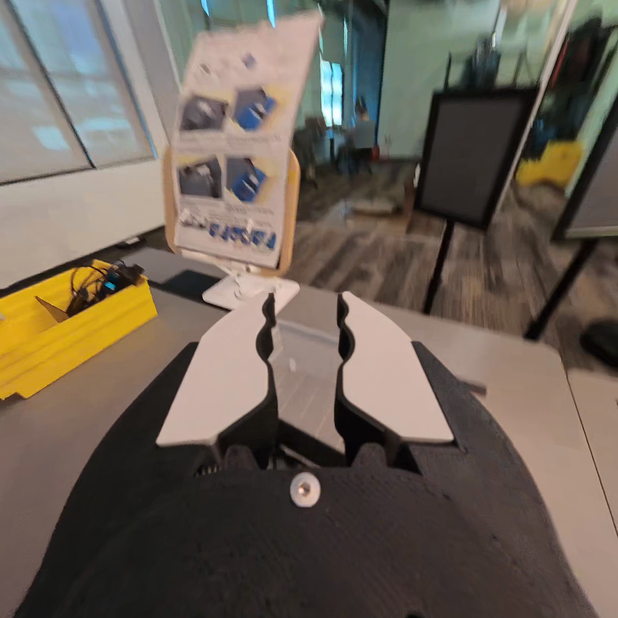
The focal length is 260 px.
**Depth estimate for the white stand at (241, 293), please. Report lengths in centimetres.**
68 centimetres from the camera.

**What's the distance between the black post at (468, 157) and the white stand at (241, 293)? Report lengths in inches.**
Close to 27 inches.

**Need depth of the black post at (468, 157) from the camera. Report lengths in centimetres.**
The depth is 68 centimetres.

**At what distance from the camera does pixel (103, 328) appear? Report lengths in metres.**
It's 0.53 metres away.

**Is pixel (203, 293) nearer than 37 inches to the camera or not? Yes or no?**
Yes.

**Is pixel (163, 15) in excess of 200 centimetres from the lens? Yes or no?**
Yes.

